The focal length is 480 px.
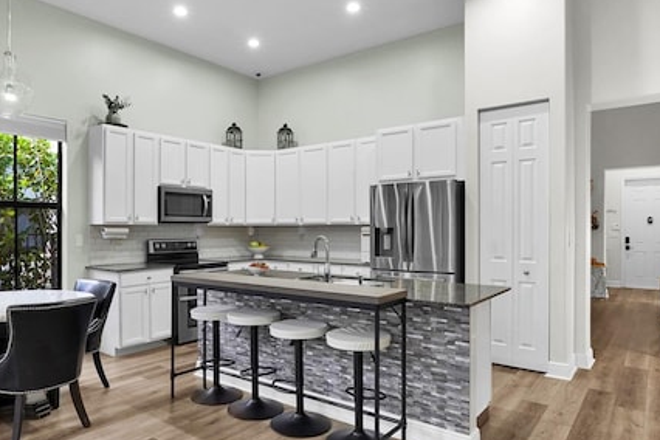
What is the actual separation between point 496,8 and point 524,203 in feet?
5.78

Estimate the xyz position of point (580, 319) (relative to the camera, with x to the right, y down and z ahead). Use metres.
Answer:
(2.19, 0.89, 4.46)

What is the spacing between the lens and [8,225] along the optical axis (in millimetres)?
4250

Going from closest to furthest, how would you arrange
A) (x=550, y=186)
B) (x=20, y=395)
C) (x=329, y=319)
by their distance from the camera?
(x=20, y=395) → (x=329, y=319) → (x=550, y=186)

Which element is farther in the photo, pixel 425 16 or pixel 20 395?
pixel 425 16

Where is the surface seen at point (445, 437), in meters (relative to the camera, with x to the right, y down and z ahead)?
(0.64, 1.24, 2.78)

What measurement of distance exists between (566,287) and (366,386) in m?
2.07

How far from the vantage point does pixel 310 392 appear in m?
3.32

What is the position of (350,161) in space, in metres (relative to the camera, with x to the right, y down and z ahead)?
(0.23, -0.68, 5.65)

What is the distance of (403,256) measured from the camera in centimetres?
471

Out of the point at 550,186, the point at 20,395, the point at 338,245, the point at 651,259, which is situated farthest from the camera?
the point at 651,259

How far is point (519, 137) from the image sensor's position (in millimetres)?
4336

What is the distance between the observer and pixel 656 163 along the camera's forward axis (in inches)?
328

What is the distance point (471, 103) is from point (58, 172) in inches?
162

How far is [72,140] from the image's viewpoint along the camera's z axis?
4.62 m

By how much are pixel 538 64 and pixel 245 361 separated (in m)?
3.47

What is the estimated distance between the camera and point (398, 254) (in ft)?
15.5

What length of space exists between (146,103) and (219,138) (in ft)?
3.84

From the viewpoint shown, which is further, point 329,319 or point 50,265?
point 50,265

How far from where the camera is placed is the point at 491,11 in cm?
446

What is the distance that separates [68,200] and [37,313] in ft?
7.67

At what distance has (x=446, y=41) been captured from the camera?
5.39 metres

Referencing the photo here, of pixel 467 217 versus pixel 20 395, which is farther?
pixel 467 217
